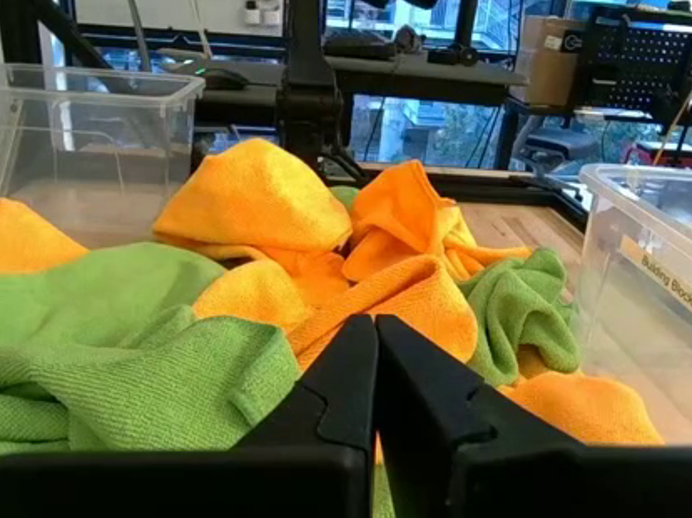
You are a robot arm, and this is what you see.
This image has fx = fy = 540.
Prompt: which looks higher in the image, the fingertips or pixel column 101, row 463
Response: the fingertips

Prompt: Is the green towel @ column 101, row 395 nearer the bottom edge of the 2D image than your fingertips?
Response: yes

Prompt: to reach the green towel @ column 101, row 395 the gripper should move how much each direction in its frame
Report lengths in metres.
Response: 0.089 meters to the left, then 0.059 meters down, then 0.061 meters forward

